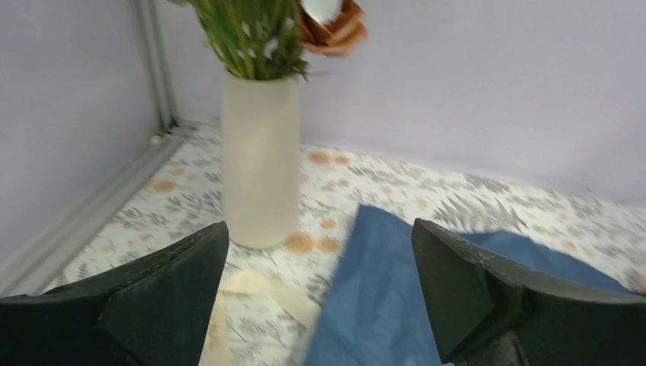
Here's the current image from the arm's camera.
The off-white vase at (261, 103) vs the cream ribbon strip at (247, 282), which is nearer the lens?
off-white vase

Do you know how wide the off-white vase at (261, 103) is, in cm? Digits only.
8.3

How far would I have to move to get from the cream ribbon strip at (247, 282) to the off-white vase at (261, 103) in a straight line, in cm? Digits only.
19.5

